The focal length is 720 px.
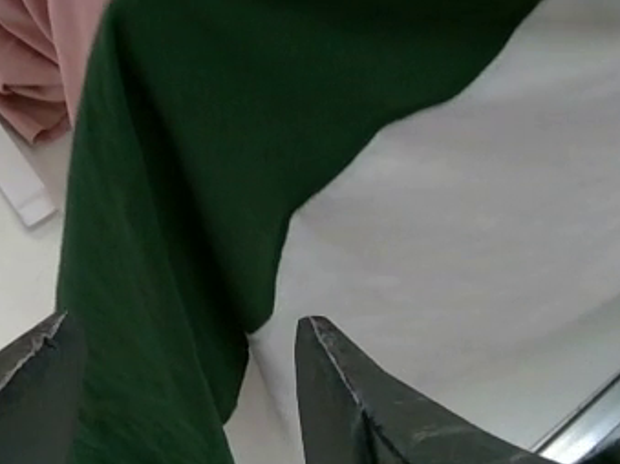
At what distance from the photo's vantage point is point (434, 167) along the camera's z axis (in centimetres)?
25.8

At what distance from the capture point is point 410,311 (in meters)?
0.34

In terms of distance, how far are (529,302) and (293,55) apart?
240 millimetres

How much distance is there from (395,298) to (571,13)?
14.5cm

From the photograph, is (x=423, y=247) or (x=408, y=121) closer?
(x=408, y=121)

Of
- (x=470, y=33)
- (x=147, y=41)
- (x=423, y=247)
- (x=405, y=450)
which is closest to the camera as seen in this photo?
(x=405, y=450)

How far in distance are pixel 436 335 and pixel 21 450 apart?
0.29 meters

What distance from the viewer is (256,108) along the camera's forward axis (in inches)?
7.90

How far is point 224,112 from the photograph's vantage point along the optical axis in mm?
196

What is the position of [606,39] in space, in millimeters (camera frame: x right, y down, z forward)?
(90, -59, 235)

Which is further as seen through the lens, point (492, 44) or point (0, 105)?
point (0, 105)

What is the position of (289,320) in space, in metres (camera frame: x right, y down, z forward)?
(-0.009, 0.036, 0.294)

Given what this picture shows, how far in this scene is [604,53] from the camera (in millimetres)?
240

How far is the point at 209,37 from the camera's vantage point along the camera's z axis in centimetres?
17.7

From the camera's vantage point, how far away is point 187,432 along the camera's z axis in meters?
0.27

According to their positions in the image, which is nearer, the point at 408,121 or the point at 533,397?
the point at 408,121

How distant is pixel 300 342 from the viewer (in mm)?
138

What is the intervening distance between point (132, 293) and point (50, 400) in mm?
107

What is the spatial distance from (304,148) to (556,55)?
3.26 inches

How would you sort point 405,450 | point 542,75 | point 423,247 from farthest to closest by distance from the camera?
point 423,247, point 542,75, point 405,450

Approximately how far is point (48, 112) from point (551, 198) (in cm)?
41.6

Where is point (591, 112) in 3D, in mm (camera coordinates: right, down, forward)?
(97, -41, 264)

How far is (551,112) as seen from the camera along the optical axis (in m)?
0.26
